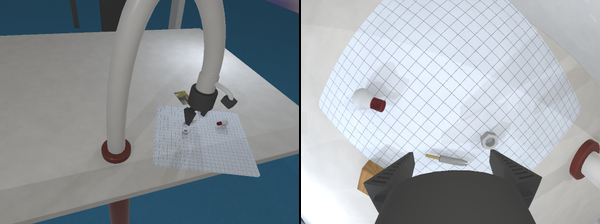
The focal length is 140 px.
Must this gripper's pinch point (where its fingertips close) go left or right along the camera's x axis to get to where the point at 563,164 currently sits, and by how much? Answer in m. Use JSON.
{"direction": "right", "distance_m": 0.210}

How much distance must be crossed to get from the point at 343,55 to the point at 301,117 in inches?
6.12

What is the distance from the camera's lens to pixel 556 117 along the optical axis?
16.9 centimetres

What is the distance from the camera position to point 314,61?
0.135m

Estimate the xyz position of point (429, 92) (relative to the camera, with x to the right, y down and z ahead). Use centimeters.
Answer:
(-2.3, -2.2, 15.5)

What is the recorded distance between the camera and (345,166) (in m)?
0.177

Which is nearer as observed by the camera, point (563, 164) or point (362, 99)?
point (362, 99)

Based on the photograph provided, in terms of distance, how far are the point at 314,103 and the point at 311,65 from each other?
59 millimetres

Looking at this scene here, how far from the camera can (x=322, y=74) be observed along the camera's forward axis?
14.1 centimetres

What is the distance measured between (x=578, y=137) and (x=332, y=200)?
1.770ft

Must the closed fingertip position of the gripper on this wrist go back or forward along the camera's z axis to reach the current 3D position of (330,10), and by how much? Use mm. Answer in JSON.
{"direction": "back", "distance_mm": 22}

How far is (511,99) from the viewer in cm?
16.0

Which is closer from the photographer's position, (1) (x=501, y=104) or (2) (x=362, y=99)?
(2) (x=362, y=99)

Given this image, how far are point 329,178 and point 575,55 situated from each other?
1165 millimetres

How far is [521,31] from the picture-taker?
0.140m

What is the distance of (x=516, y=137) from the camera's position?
0.174 meters

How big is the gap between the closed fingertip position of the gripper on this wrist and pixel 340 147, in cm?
17.5

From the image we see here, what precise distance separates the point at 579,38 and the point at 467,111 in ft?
2.445

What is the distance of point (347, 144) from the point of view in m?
0.168

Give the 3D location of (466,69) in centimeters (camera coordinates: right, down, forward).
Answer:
(1.8, -4.7, 15.0)

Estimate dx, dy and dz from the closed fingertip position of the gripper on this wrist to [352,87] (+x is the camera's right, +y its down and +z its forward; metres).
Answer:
(-0.126, -0.079, 0.009)

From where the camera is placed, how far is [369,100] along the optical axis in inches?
5.33

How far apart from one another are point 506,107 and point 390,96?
13.9 cm

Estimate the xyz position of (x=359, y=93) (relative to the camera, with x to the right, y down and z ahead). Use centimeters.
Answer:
(-9.8, -2.0, 13.0)
